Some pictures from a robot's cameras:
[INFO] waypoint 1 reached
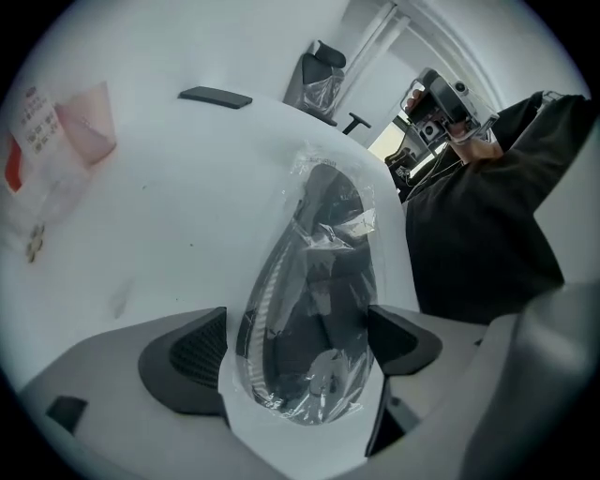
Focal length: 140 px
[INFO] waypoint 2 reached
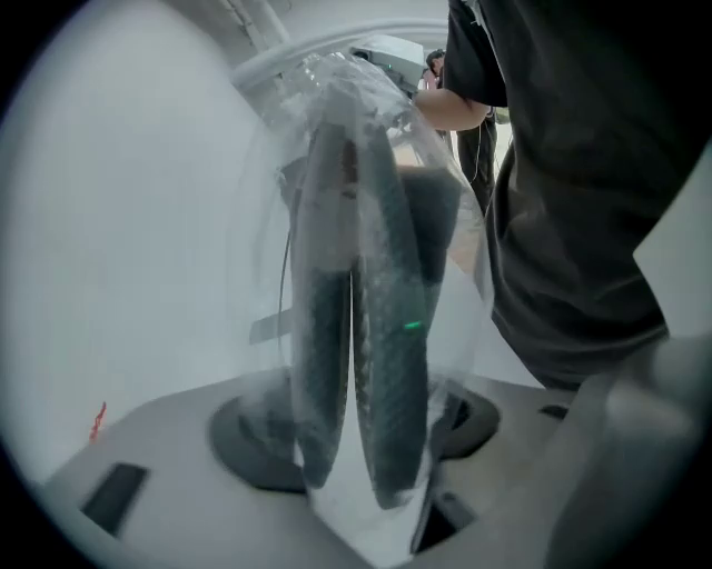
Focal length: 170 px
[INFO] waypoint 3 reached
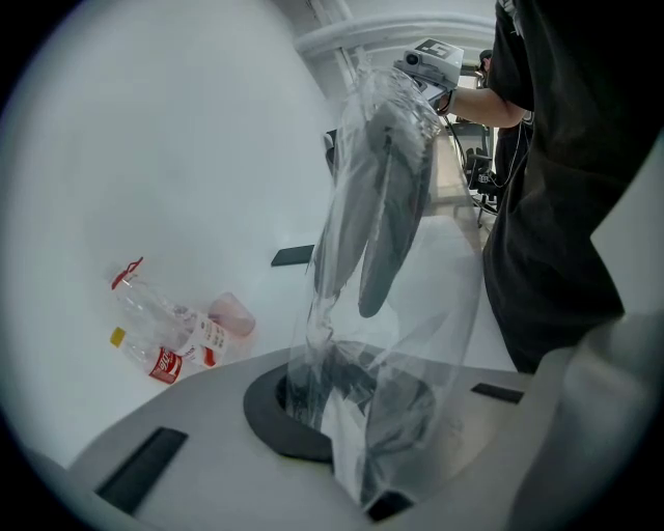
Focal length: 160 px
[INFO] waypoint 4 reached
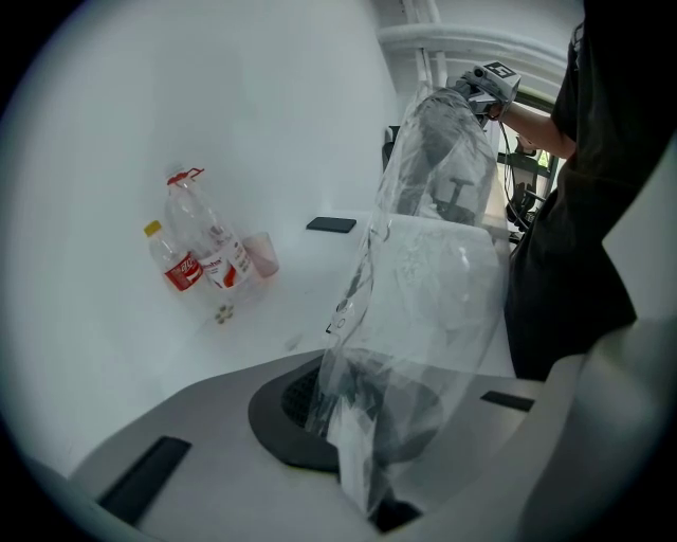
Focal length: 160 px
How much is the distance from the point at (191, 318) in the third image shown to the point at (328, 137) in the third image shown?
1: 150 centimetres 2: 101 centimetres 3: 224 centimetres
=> 1: 150 centimetres
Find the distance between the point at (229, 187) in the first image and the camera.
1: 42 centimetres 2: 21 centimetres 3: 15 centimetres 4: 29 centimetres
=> 3: 15 centimetres
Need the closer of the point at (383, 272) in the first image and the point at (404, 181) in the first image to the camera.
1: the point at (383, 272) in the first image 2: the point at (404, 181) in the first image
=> 1: the point at (383, 272) in the first image
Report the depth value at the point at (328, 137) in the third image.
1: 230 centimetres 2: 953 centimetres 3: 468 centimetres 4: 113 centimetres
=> 4: 113 centimetres
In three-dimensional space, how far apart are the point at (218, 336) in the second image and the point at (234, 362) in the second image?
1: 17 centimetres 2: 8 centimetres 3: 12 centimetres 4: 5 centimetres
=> 2: 8 centimetres
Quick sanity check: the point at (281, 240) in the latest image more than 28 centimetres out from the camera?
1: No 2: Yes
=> 2: Yes
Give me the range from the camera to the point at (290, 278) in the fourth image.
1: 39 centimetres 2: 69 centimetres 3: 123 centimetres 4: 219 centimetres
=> 1: 39 centimetres
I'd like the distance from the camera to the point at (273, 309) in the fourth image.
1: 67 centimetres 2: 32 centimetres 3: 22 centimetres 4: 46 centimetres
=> 2: 32 centimetres
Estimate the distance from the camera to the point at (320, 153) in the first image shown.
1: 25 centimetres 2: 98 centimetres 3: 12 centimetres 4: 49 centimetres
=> 1: 25 centimetres
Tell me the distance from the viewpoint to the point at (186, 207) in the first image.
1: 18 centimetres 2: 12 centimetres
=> 2: 12 centimetres
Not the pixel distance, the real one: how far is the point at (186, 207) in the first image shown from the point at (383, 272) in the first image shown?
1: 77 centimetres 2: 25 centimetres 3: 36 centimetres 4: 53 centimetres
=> 2: 25 centimetres
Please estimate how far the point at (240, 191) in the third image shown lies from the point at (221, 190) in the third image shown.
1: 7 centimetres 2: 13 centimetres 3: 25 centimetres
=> 1: 7 centimetres
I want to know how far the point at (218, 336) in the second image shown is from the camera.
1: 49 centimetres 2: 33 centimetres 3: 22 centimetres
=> 2: 33 centimetres
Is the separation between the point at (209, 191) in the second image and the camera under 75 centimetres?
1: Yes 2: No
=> 1: Yes
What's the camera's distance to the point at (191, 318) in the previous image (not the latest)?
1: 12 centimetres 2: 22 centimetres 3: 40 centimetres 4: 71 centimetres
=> 2: 22 centimetres
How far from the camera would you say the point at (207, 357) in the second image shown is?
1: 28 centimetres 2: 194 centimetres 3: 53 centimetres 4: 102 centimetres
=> 1: 28 centimetres
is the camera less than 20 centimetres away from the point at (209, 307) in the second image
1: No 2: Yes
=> 1: No
